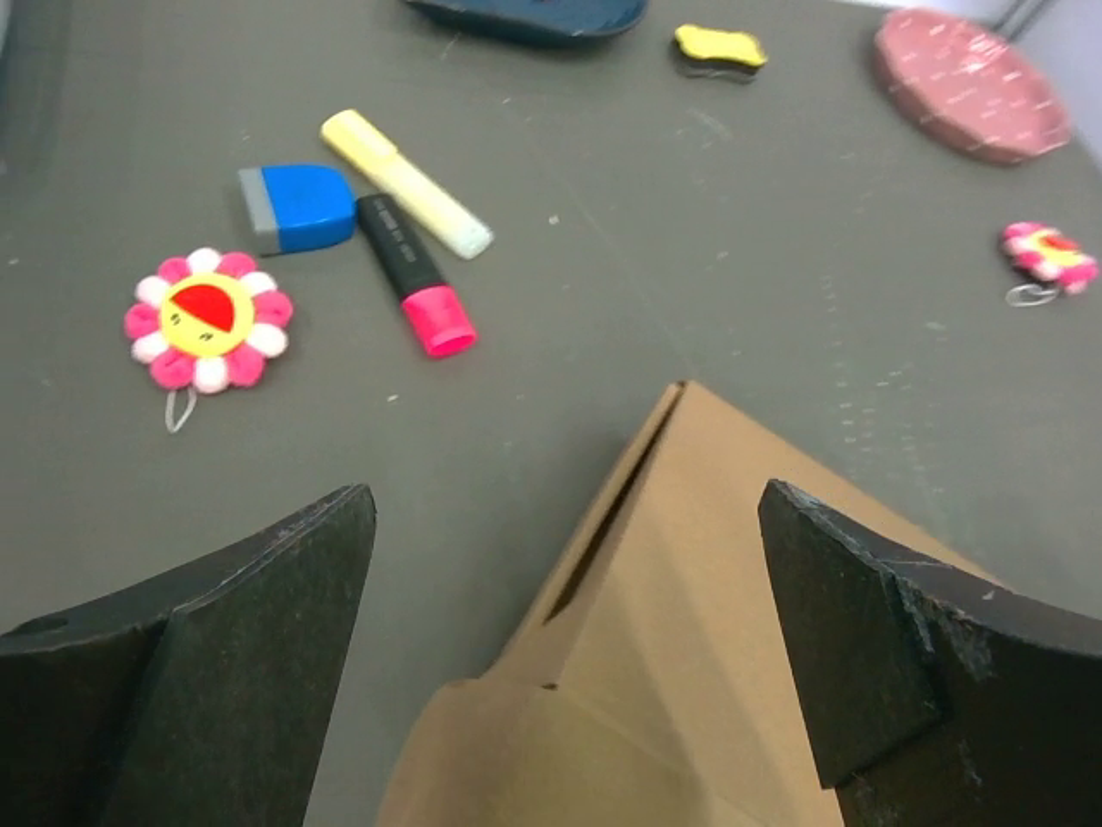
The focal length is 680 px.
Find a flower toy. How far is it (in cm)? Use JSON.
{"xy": [209, 319], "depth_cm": 29.7}
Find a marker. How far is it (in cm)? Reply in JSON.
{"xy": [434, 310], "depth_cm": 33.5}
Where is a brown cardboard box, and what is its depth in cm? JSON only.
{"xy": [637, 702], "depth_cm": 15.9}
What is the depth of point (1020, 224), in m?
0.534
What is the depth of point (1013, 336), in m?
0.476
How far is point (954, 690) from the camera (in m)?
0.075
